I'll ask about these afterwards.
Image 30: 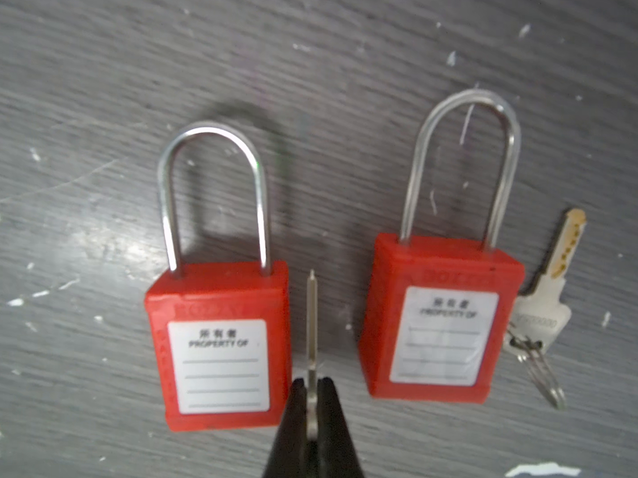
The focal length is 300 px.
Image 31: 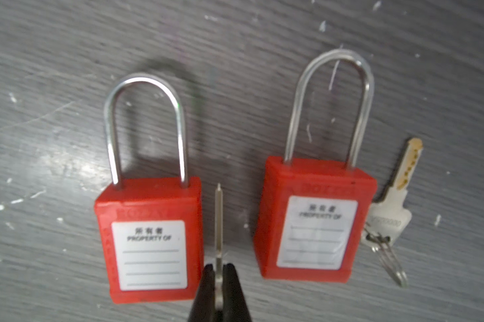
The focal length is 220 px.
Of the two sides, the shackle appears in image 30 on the left.
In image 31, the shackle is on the left.
